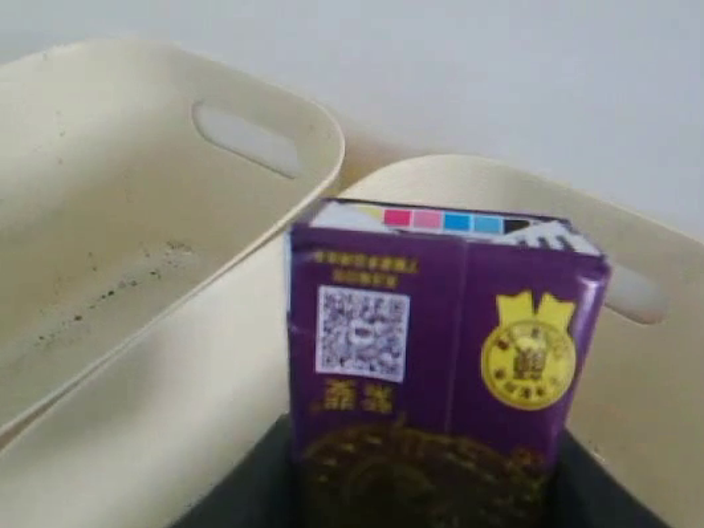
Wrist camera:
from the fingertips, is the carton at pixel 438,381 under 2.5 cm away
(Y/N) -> N.
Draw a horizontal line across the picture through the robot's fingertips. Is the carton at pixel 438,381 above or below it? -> Above.
